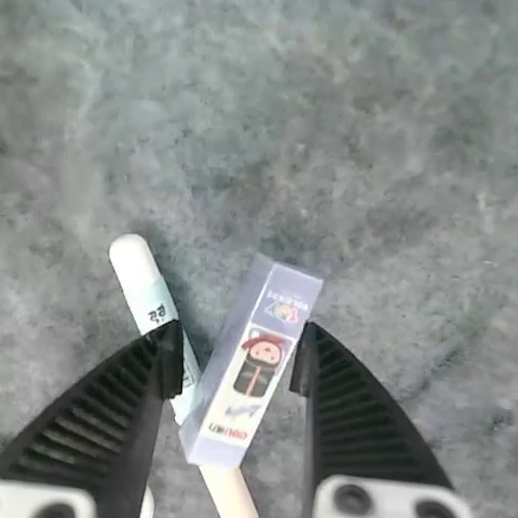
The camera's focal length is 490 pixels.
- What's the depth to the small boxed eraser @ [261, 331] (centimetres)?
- 13 centimetres
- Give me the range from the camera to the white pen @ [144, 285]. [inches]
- 6 inches
